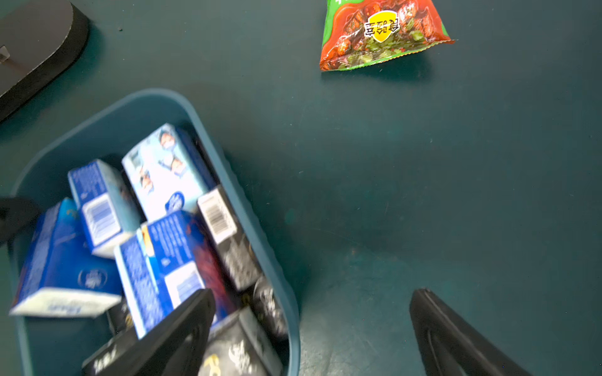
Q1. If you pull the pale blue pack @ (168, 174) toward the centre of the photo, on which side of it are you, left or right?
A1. Right

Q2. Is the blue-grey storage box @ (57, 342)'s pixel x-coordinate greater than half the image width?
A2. No

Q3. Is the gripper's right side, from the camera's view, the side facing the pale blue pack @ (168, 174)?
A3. No

